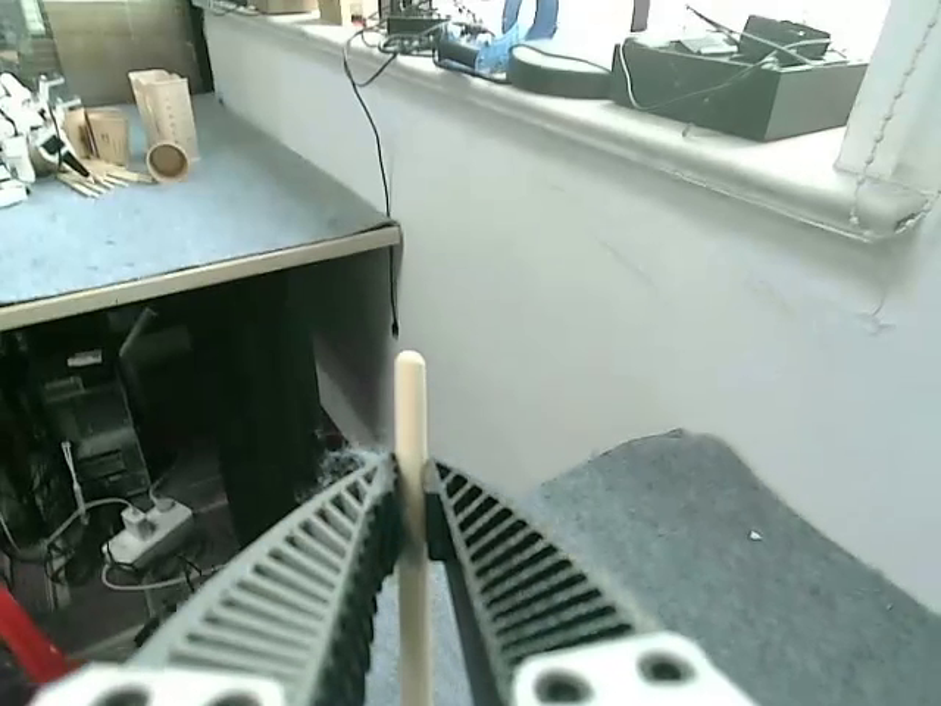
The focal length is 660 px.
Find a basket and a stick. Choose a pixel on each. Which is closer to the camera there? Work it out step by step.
Basket: pixel (162, 91), depth ≈ 104.2 cm
Stick: pixel (409, 364), depth ≈ 13.0 cm
Depths: 13.0 < 104.2
Closer to the camera: stick
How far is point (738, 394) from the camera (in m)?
0.60
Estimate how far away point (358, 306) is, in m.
1.24
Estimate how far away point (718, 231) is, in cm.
57.6
